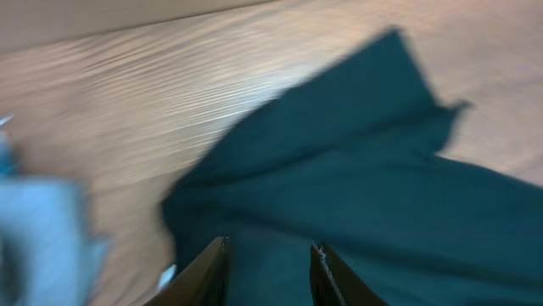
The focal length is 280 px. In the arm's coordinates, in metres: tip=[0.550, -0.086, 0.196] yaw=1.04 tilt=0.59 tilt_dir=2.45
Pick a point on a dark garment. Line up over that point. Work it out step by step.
Dark garment: at (325, 172)
Spot straight below the gripper: (251, 208)
Offset right in the picture ≈ 0.079 m
Offset up in the picture ≈ 0.039 m
Picture right, in the arm's axes = (cos(yaw), sin(yaw)) = (cos(1.04), sin(1.04)) = (0.506, 0.862)
Picture up, in the arm's axes = (-sin(yaw), cos(yaw)) = (-0.862, 0.506)
Move = offset right · picture right + offset up · picture up = 0.079 · (0.506, 0.862) + 0.039 · (-0.862, 0.506) = (0.006, 0.088) m
New position = tip + move = (0.550, -0.086) + (0.006, 0.088) = (0.556, 0.002) m
Length of the move = √(0.006² + 0.088²) = 0.088 m
Already lined up (within 0.02 m)? 0.088 ≥ 0.02, so no
